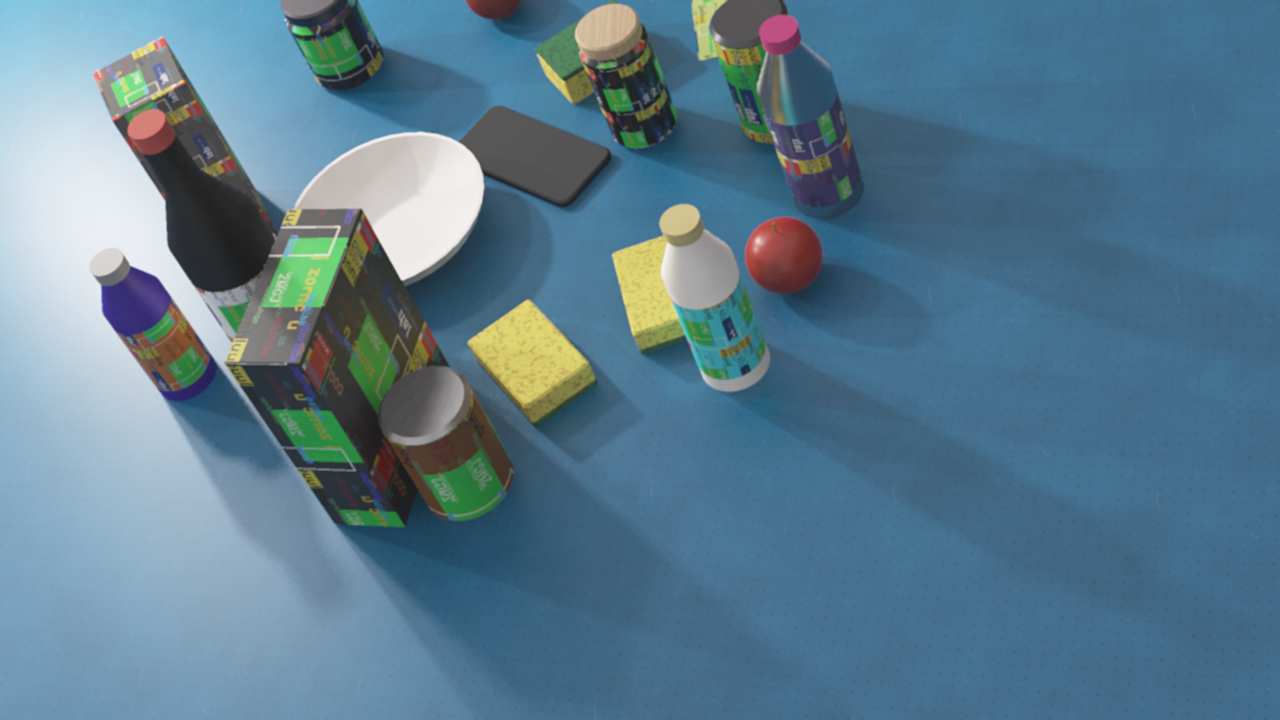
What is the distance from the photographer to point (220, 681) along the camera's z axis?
5.325 feet

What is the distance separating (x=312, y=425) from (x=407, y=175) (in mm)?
391

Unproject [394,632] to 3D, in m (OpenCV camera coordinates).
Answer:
(-0.185, 0.206, 1.607)

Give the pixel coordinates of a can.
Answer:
(446, 443)

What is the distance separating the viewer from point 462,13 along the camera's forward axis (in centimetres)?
203.9

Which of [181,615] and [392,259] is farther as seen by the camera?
[392,259]

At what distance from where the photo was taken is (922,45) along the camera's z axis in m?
1.840

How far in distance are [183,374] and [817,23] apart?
634mm

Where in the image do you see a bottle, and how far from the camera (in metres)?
(152,327), 1.751 metres

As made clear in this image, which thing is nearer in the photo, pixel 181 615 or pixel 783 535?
pixel 783 535

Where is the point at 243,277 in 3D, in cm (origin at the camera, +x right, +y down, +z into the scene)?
(-31.0, -6.4, 166.2)

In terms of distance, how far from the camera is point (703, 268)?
1.562 metres

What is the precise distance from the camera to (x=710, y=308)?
5.196ft

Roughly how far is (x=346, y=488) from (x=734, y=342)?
0.319m

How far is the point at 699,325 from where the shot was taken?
1.600 metres

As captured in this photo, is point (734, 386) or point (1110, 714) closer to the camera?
point (1110, 714)

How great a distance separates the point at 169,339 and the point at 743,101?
518 mm

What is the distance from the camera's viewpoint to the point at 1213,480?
58.75 inches

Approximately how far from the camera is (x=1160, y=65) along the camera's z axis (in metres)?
1.749
